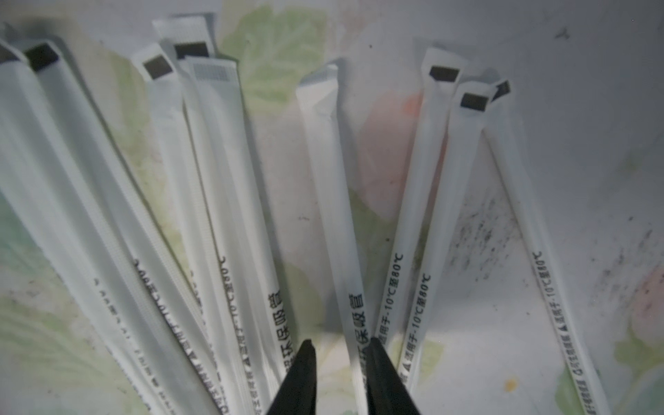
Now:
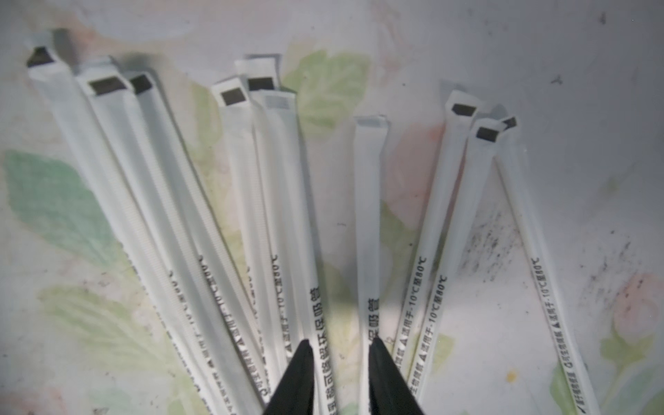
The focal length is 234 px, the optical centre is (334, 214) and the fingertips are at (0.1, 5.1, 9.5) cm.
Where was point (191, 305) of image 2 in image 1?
[125, 318]
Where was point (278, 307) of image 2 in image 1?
[231, 316]
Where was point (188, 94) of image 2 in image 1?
[107, 68]
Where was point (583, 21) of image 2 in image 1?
out of view
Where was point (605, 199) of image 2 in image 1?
[621, 180]
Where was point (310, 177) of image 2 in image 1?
[261, 163]
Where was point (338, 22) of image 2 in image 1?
out of view
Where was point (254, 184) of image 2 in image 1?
[192, 173]
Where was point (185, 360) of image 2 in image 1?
[130, 377]
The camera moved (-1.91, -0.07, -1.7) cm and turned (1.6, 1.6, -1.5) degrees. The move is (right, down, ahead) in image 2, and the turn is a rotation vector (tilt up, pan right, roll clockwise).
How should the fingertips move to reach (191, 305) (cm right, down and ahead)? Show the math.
Match in image 1: (125, 318)
Lens distortion: small
Corrected for the turn = (125, 318) rotated by (-1.6, -1.6, 1.5) degrees = (107, 323)
Disparity in x = 107 - 191 = -84 px
Pixels from centre = 107 - 334 = -227 px
Depth = (focal length × move right - pixels from centre × move ahead) / disparity = (234 × (-1.91) - (-227) × (-1.7)) / (-84) = (-446.94 - 385.9) / (-84) = -832.84 / (-84) = 9.9 cm
Right of the camera ≈ -6.1 cm
Down from the camera ≈ 3.6 cm
From the fingertips = (right, down, depth) - fingertips = (-6.1, 3.6, 9.9) - (0.1, 5.1, 9.5) = (-6.2, -1.5, 0.4) cm
Between the fingers? no
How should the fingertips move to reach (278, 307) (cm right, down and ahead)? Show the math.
Match in image 1: (231, 316)
Lens distortion: small
Corrected for the turn = (231, 316) rotated by (-1.6, -1.6, 1.5) degrees = (219, 322)
Disparity in x = 219 - 278 = -59 px
Pixels from centre = 219 - 334 = -115 px
Depth = (focal length × move right - pixels from centre × move ahead) / disparity = (234 × (-1.91) - (-115) × (-1.7)) / (-59) = (-446.94 - 195.5) / (-59) = -642.44 / (-59) = 10.9 cm
Right of the camera ≈ -2.6 cm
Down from the camera ≈ 4.1 cm
From the fingertips = (right, down, depth) - fingertips = (-2.6, 4.1, 10.9) - (0.1, 5.1, 9.5) = (-2.7, -1.0, 1.4) cm
Between the fingers? no
